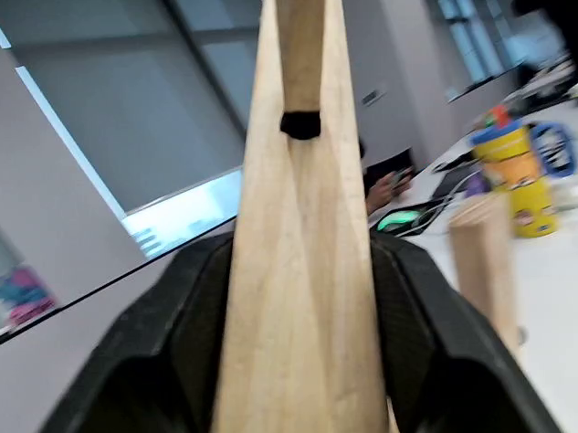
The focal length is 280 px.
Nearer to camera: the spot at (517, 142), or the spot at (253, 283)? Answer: the spot at (253, 283)
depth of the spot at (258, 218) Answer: 84mm
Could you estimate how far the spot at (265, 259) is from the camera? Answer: 79mm
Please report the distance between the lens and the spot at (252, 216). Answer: 85mm
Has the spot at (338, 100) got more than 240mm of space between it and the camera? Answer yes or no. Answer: no
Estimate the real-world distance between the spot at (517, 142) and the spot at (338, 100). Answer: 501mm
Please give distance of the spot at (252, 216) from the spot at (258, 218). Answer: 2mm
